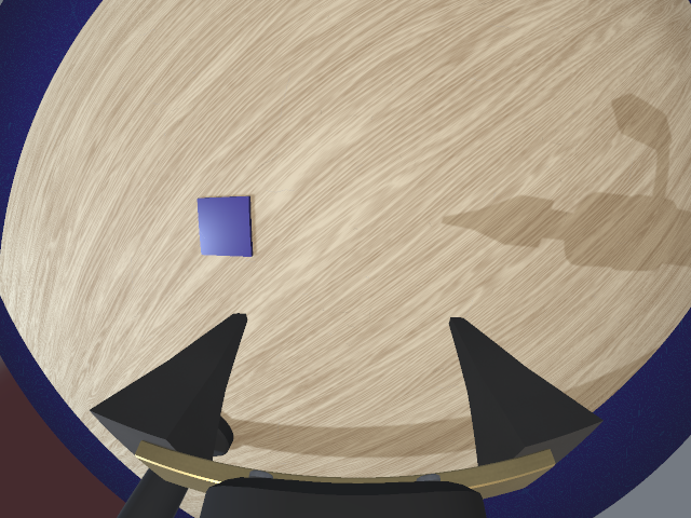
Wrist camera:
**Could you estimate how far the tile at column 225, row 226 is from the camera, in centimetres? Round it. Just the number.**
22

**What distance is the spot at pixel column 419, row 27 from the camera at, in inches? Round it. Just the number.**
7

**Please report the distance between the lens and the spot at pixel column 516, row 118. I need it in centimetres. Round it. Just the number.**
18

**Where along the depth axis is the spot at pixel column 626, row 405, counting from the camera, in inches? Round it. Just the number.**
39

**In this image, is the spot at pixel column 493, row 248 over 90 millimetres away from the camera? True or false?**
True.

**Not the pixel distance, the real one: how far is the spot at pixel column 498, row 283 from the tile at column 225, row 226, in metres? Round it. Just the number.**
0.23

